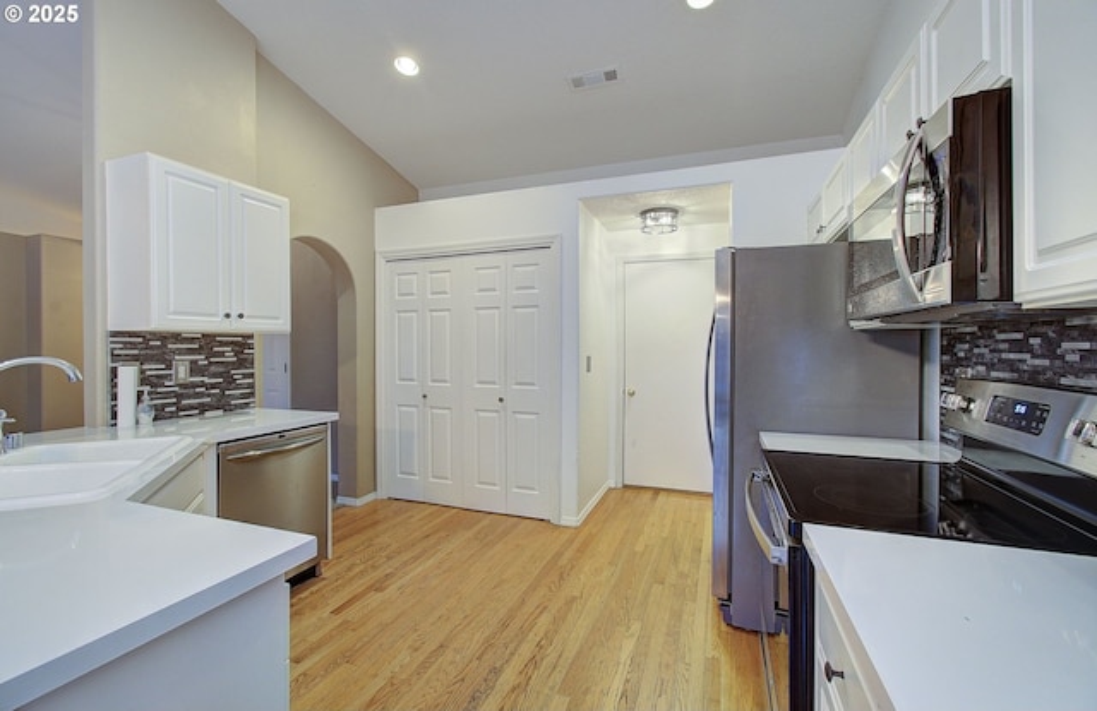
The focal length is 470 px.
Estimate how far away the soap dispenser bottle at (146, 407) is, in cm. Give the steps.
Edges: (145, 389), (145, 425)
Actual size ≈ 16.8 cm
Size in the image = 425 - 389 = 36 px
Distance = focal length * actual size / size in the image = 470 * 16.8 / 36 = 219.3 cm
